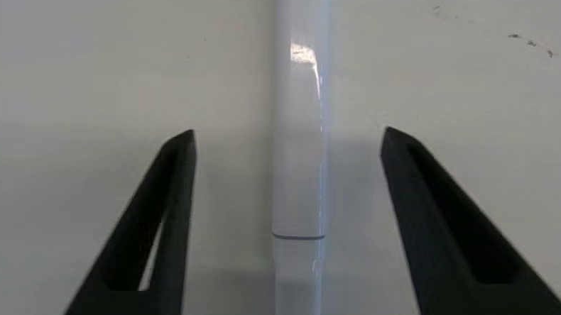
Tell me the distance from the viewpoint to the black marker at column 300, row 139. Answer in cm.
14.0 cm.

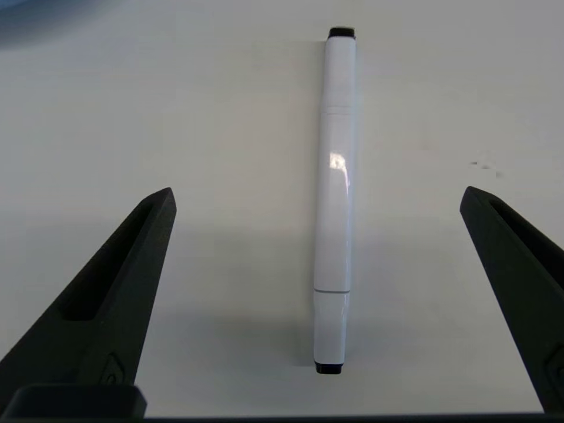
Tell me the distance from the viewpoint to the slim white-barrelled black marker at column 335, row 199. Answer in cm.
17.5 cm.

